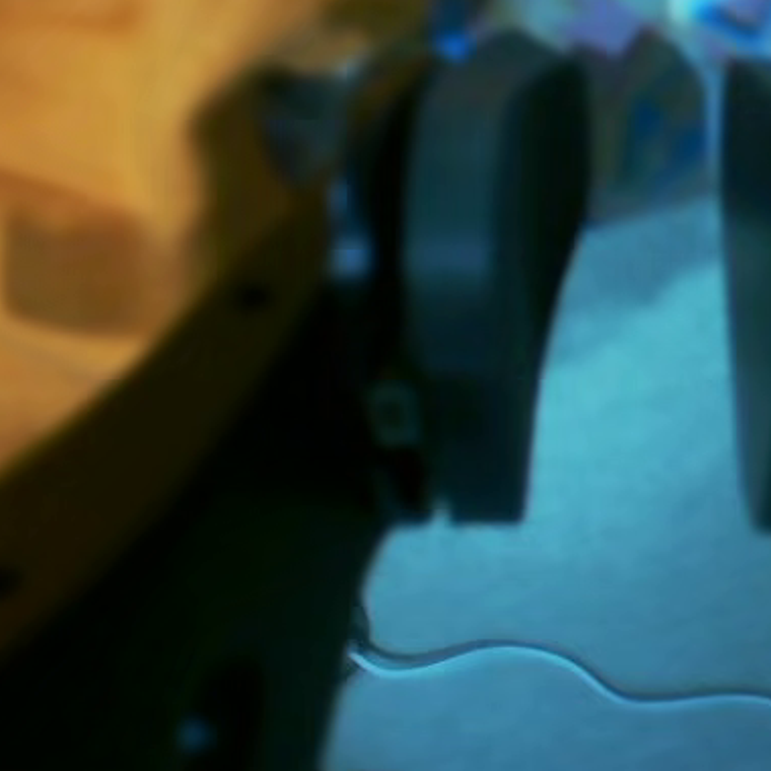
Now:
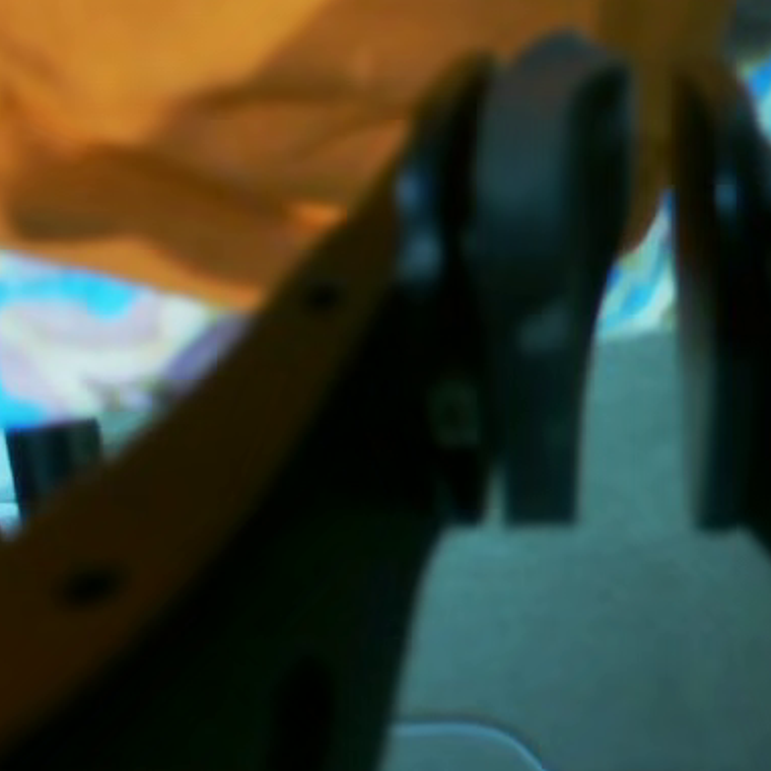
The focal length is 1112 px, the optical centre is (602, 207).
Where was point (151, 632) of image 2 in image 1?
on the gripper
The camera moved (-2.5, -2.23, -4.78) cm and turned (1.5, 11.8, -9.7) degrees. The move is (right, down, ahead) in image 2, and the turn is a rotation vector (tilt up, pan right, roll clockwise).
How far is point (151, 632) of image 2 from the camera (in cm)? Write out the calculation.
Match in image 1: it moves with the camera, so can't triangulate
Depth ≈ 5.5 cm
